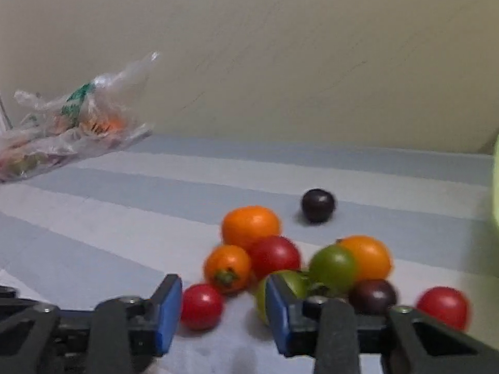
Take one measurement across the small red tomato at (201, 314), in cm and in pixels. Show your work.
True size ≈ 2.7 cm
Endpoints: (200, 332), (205, 283)
Size in the image = √((205 − 200)² + (332 − 283)²) = 49 px
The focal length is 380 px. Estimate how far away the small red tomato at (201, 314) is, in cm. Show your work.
Depth = focal length × true size / size in the image = 380 × 2.7 / 49 = 20.9 cm
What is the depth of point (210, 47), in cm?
42.7
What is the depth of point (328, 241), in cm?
24.8
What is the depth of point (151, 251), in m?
0.278
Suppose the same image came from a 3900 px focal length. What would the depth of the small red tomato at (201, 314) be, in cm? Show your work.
Depth = focal length × true size / size in the image = 3900 × 2.7 / 49 = 214.9 cm
